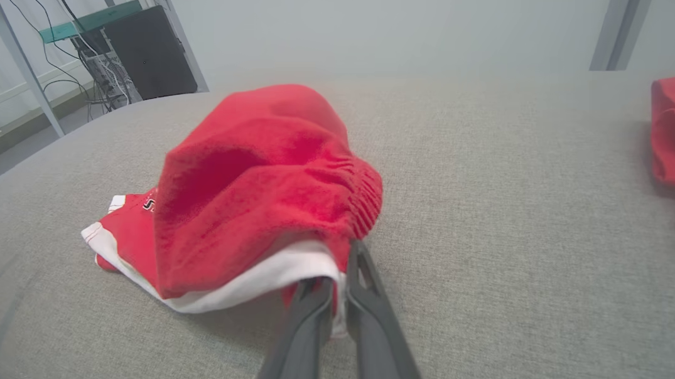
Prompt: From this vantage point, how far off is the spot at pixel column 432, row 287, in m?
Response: Around 0.170 m.

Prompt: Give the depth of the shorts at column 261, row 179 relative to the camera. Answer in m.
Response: Around 0.108 m.

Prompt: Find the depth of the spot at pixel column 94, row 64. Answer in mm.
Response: Around 1457 mm.

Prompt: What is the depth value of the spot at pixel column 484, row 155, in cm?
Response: Around 24.8 cm.

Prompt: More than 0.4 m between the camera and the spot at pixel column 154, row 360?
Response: No.

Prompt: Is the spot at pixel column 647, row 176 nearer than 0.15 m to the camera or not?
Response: No.

